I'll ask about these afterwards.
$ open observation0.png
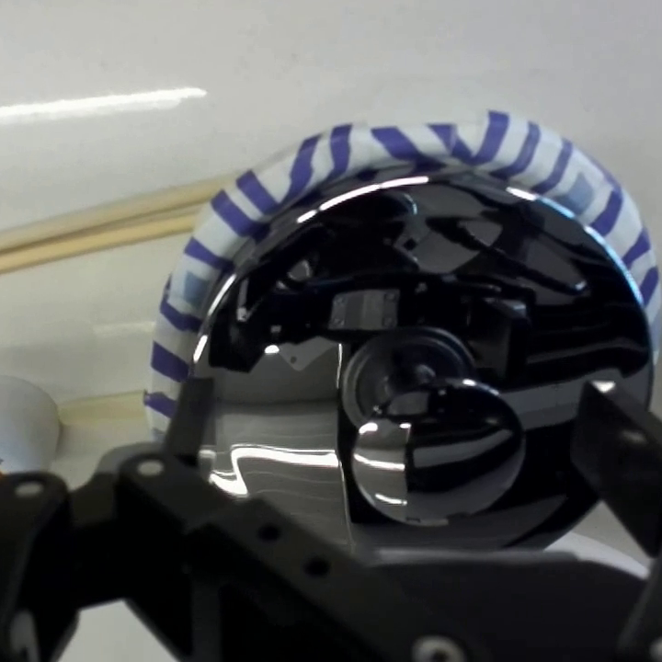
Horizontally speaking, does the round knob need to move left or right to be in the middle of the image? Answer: left
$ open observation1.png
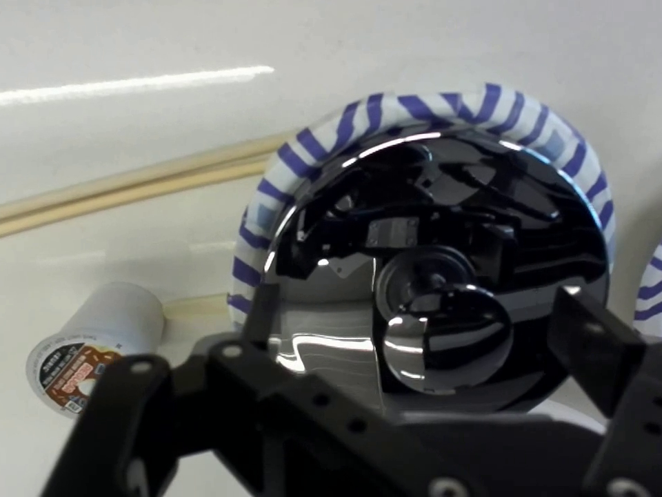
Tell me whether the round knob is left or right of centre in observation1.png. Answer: right
